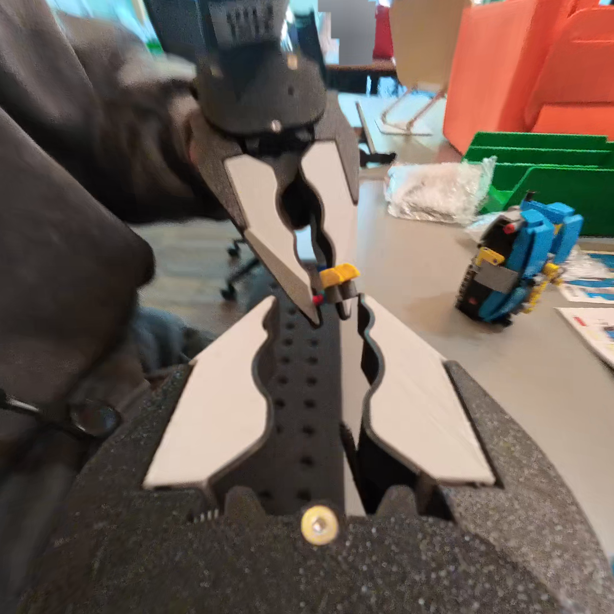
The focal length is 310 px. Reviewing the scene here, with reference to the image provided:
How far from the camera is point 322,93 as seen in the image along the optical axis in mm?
188

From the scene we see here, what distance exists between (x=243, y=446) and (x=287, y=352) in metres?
0.203

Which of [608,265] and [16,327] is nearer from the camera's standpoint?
[16,327]

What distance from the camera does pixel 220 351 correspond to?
9.8cm

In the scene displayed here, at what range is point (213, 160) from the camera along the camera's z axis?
6.91 inches

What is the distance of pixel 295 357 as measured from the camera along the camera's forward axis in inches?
10.47

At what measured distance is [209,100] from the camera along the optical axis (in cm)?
17.7

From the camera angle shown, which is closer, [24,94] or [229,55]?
[229,55]

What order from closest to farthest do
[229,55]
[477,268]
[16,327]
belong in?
[229,55]
[16,327]
[477,268]

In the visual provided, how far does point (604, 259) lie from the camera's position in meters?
0.427

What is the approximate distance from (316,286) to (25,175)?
0.667 feet

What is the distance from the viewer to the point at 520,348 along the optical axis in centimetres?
29.8

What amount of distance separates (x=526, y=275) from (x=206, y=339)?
335 mm

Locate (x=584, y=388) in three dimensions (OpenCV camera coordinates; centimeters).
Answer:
(25.0, 7.4, 25.8)

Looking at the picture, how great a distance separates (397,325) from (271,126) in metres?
0.138

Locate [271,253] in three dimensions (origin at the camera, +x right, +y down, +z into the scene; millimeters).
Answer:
(-18, -28, 168)

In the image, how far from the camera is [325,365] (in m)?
0.260

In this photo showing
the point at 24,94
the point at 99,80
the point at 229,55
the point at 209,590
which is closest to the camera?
the point at 209,590

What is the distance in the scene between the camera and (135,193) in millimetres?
293

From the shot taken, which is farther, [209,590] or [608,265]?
[608,265]

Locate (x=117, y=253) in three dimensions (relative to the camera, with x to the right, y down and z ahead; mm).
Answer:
(-165, -45, 281)

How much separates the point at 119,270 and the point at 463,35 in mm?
954

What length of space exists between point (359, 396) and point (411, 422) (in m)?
0.194
